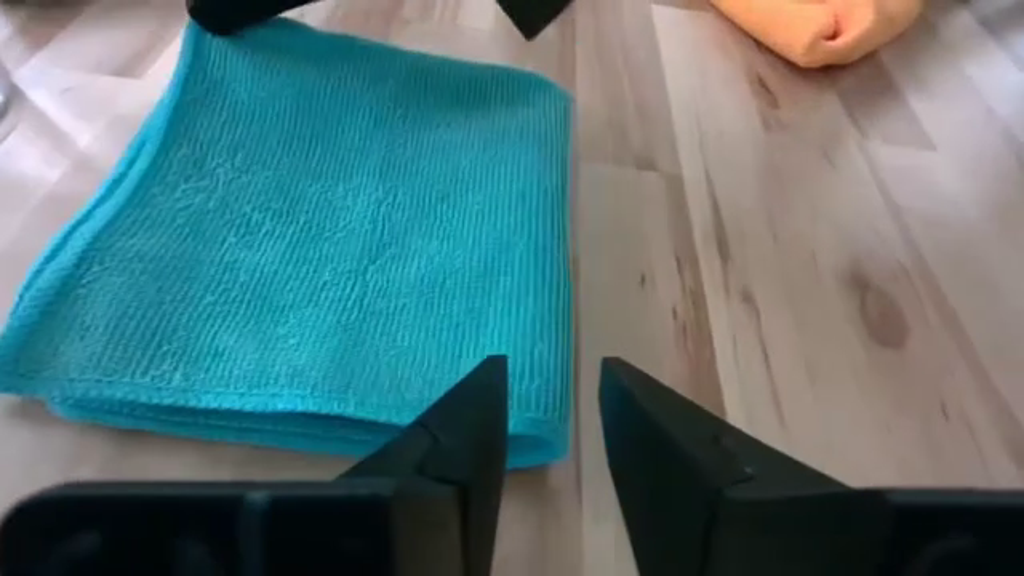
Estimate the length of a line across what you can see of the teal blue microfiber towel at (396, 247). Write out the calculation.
Physical size ≈ 14.2 cm
Endpoints: (84, 209), (566, 268)
Size in the image = √((566 - 84)² + (268 - 209)²) = 486 px
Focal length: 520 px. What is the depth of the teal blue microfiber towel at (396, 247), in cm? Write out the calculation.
Depth = focal length × physical size / size in the image = 520 × 14.2 / 486 = 15.2 cm
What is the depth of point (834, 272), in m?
0.19
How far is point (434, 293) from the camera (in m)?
0.15
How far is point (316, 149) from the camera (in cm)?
17.5
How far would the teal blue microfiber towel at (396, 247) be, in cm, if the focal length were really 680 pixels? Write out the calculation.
Depth = focal length × physical size / size in the image = 680 × 14.2 / 486 = 19.9 cm
